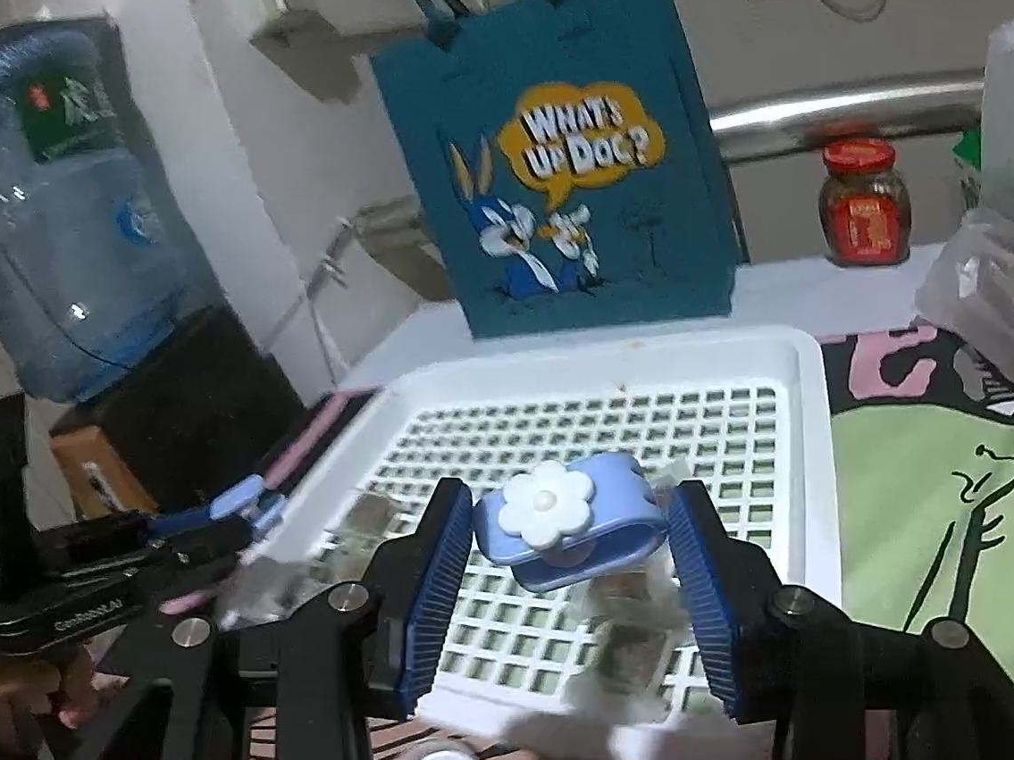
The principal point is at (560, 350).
> Please state where the white flower is relative to the camera as three numbers (x, y, z) in inches, using axes x right, y down, z forward.
(-0.2, 1.3, 4.5)
> Using the camera axes x right, y down, z forward, what are the x, y, z coordinates of the red-lidded jar in inches?
(9.4, -5.0, 15.1)
